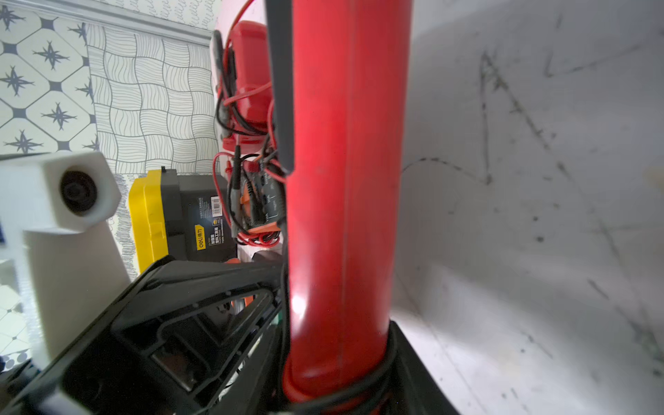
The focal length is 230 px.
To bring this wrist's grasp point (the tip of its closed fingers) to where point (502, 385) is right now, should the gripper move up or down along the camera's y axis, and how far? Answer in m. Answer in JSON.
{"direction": "down", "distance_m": 0.021}

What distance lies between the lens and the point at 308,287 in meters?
0.07

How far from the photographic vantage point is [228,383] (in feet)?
0.47

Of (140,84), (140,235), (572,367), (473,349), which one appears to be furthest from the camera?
(140,84)

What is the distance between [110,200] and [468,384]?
200 mm

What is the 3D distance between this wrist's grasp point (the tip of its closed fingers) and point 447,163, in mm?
91

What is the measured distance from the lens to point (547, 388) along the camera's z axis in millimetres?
87

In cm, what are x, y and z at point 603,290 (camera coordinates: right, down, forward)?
(8.7, 2.5, 7.3)

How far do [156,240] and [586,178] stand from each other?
0.54m

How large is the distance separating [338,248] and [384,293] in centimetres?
2.0

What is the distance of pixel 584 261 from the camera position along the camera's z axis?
76 mm

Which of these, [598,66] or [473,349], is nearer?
[598,66]

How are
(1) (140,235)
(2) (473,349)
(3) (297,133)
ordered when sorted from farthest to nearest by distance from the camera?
(1) (140,235), (2) (473,349), (3) (297,133)

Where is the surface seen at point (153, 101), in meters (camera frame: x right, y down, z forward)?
(-0.443, -0.244, 0.588)

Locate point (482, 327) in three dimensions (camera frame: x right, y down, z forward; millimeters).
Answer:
(69, 51, 104)

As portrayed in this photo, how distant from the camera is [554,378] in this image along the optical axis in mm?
85

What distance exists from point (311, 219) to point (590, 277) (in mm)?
92

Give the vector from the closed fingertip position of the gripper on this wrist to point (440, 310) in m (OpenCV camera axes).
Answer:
(0.058, 0.001, 0.026)

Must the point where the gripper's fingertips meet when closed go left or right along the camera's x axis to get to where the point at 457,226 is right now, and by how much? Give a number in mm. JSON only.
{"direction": "right", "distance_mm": 61}

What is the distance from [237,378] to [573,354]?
11.1 centimetres

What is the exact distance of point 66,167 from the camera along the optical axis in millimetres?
108

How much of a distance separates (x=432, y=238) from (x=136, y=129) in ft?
2.37

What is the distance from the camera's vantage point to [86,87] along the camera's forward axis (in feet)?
1.72

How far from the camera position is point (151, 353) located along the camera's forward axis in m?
0.12

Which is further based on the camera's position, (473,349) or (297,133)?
(473,349)

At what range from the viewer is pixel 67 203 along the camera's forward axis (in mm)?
107

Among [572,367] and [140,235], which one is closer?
[572,367]
